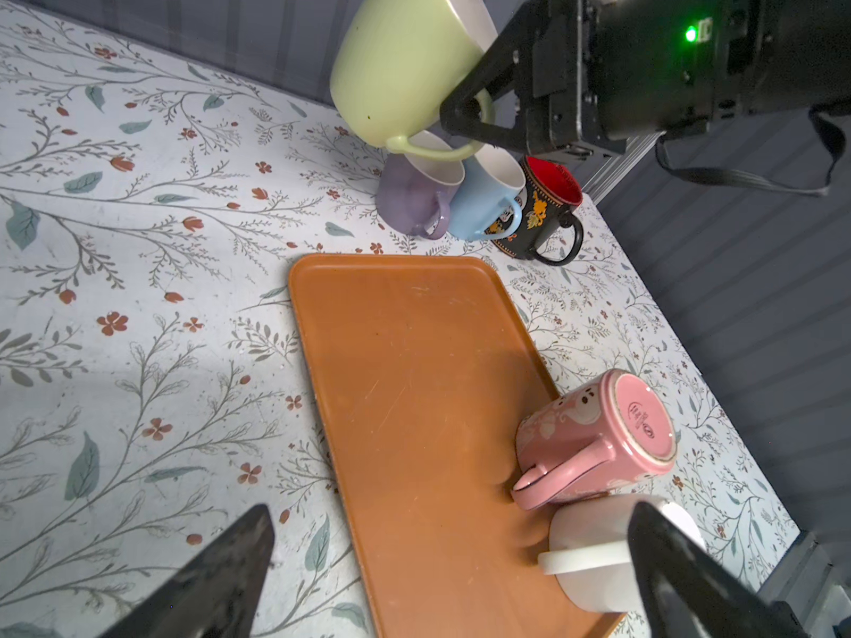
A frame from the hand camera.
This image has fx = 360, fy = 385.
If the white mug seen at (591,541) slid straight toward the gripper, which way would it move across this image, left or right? Left
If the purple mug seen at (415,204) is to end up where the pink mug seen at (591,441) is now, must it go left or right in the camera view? Right
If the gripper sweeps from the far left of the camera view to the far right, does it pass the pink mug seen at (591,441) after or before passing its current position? After
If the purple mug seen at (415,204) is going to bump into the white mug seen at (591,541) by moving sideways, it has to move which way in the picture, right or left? Right
